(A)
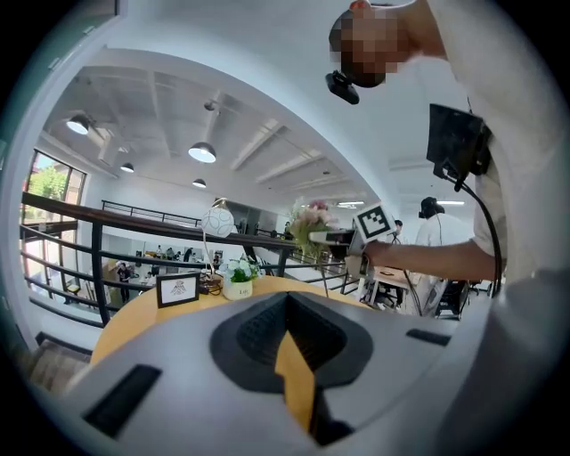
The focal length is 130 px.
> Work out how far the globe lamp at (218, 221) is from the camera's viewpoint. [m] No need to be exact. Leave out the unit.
0.47
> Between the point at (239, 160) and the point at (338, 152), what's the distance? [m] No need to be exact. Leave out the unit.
3.45
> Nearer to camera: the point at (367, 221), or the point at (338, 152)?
point at (367, 221)
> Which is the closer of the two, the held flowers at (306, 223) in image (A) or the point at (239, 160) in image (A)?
held flowers at (306, 223) in image (A)
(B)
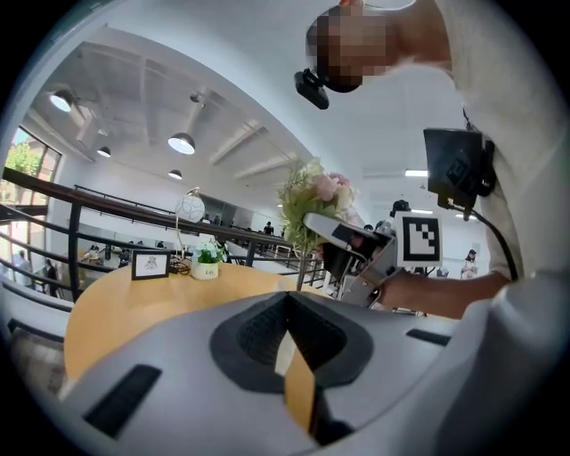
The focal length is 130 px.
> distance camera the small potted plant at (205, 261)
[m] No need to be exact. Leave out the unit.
0.51
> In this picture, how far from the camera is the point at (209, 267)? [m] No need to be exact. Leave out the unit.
0.53
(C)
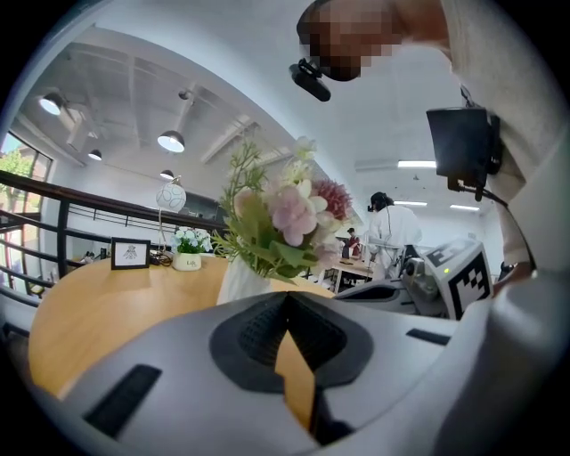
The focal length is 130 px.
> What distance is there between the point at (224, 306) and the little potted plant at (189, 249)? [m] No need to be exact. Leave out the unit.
0.52
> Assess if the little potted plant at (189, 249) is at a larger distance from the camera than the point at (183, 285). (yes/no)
Yes.
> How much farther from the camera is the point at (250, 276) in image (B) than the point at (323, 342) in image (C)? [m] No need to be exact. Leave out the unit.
0.68
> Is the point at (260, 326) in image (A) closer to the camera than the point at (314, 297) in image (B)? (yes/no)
Yes.
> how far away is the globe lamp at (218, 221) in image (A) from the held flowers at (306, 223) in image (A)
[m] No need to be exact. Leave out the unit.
0.33
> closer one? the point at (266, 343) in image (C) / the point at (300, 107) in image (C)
point at (266, 343) in image (C)
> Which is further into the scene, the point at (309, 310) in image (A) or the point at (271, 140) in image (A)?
point at (271, 140) in image (A)
